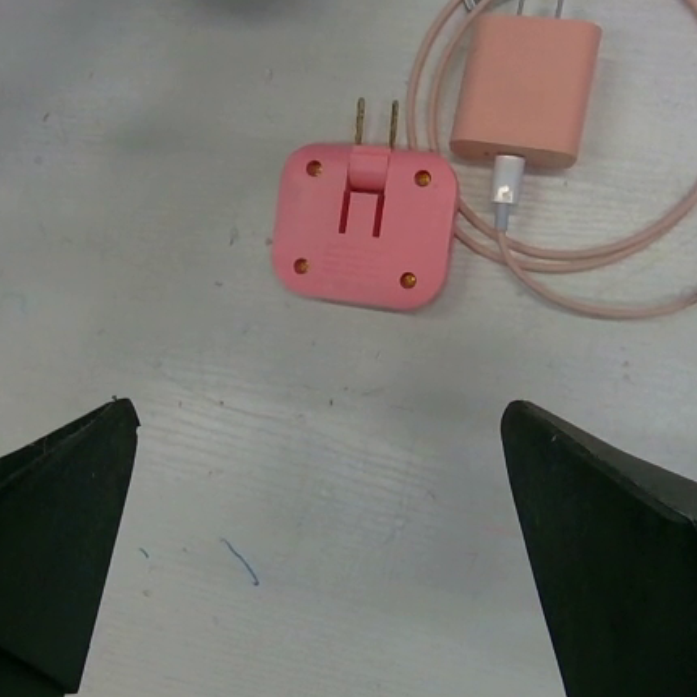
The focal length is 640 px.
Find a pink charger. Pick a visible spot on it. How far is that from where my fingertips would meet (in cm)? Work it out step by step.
Where the fingertips would meet: at (318, 417), depth ~ 14.9 cm
Pink charger: at (537, 91), depth ~ 20.4 cm
Forward = object depth - fingertip depth = 20.4 - 14.9 = 5.5 cm
Right of the fingertips ~ 7.0 cm
Down from the fingertips ~ -9.8 cm
Distance = sqrt(forward**2 + right**2 + down**2) = sqrt(5.5**2 + 7.0**2 + (-9.8)**2) = 13.2 cm
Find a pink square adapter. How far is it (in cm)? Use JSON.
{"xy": [368, 226], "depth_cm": 22.8}
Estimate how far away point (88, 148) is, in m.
0.271
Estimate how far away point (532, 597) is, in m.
0.240
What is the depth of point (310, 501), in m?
0.258
